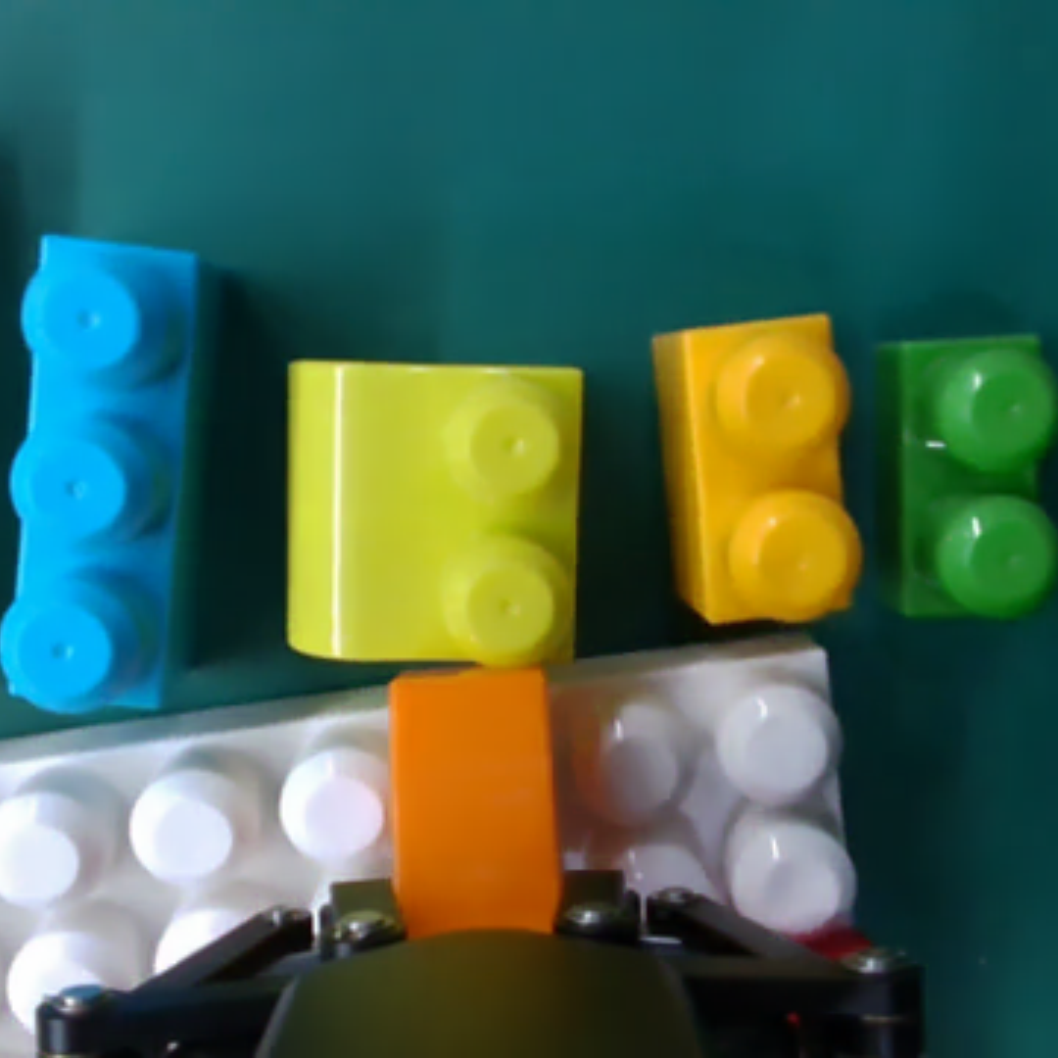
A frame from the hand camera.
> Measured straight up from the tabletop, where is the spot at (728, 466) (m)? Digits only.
0.042
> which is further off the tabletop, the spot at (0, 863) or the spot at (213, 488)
spot at (0, 863)
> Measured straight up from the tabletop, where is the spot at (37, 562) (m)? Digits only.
0.045
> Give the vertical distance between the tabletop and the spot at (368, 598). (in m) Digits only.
0.040
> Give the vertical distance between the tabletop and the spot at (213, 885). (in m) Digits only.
0.034
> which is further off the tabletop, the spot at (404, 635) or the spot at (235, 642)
spot at (404, 635)
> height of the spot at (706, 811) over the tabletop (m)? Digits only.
0.035
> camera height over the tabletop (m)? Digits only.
0.318
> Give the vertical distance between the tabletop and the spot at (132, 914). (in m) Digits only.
0.033
